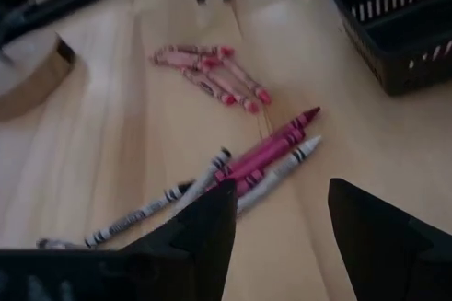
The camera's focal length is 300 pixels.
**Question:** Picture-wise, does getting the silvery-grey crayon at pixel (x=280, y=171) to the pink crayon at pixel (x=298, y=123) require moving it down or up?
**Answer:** Up

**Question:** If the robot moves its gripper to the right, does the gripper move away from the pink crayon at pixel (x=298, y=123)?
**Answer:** No

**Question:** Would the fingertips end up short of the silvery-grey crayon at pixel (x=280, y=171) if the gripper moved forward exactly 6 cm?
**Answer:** Yes

